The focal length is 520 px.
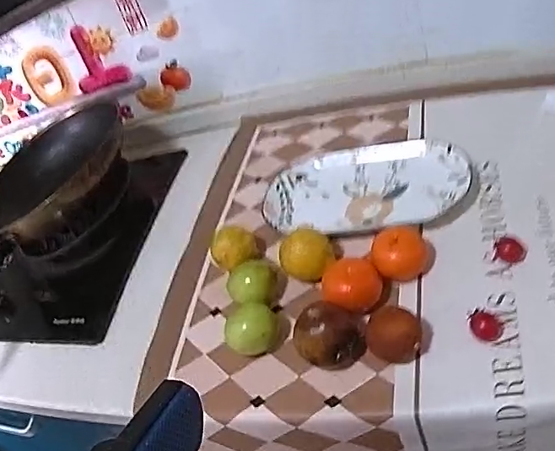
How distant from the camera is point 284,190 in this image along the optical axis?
735mm

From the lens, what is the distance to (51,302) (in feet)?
2.575

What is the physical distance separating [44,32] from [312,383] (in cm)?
82.6

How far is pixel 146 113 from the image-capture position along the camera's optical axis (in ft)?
3.299

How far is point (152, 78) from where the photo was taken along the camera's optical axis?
37.15 inches

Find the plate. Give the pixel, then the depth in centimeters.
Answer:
[368, 190], 68.9 centimeters

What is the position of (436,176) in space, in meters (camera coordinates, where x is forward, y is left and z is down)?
(0.658, -0.206, -0.064)

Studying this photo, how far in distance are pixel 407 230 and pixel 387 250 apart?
0.110ft

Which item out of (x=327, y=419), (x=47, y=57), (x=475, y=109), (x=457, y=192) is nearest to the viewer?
(x=327, y=419)

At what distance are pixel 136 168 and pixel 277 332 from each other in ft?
1.771

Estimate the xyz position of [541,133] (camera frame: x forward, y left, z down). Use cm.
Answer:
(65.9, -36.5, -13.4)

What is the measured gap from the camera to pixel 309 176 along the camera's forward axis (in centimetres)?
74.6

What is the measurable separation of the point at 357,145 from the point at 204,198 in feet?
0.830

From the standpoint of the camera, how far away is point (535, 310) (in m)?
0.479

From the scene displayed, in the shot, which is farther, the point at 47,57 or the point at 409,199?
the point at 47,57

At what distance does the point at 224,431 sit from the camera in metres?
0.545

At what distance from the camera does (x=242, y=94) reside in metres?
0.932

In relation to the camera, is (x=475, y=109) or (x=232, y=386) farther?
(x=475, y=109)
